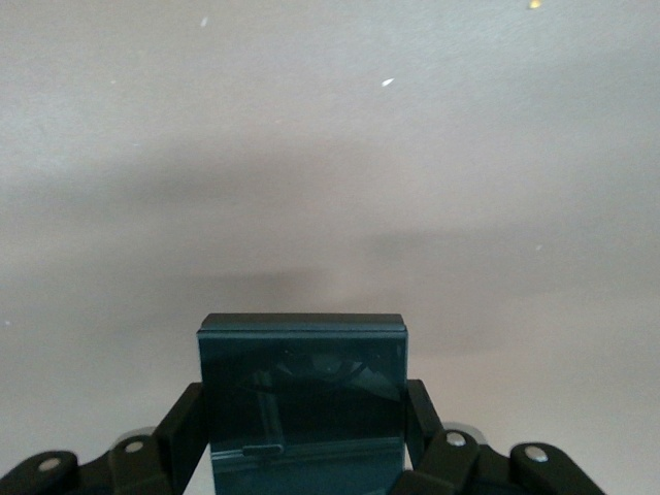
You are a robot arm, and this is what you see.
Between point [307, 20] and point [210, 387], the one that lies farther from the camera is point [307, 20].
Point [180, 266] has a depth from the camera of two hundred forty-three millimetres.
The phone at [301, 397] sits one hundred thirty-nine millimetres from the camera.
Point [269, 215] appears at a camera distance of two hundred thirty-four millimetres.
The camera is separated from point [282, 178] by two hundred twenty-eight millimetres.
Measured point to point, point [320, 289] and the phone at [301, 397] are one hundred fifteen millimetres apart.
